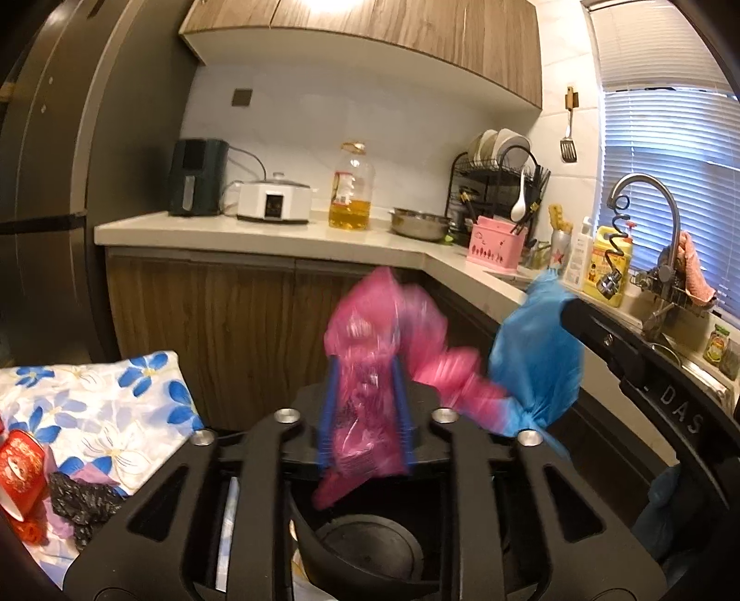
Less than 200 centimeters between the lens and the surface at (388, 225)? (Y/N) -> Y
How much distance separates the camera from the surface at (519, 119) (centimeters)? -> 104.1 centimeters
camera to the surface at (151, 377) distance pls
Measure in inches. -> 12.2 inches
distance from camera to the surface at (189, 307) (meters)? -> 0.672 meters
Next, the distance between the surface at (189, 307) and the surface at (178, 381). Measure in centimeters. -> 43.3 centimeters
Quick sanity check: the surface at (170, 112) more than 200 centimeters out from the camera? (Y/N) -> N
